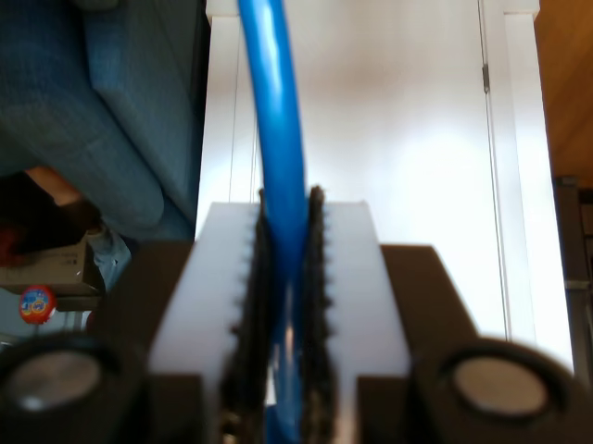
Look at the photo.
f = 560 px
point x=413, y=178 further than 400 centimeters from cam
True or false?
false
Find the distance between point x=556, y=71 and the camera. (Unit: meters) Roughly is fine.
The camera is 2.21 meters from point x=556, y=71.
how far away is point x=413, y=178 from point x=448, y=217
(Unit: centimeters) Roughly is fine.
16 centimeters
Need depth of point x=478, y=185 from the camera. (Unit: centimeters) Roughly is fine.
About 172 centimeters from the camera.
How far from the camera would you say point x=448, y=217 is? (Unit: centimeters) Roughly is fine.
Around 170 centimeters.
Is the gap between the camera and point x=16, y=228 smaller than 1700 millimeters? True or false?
false
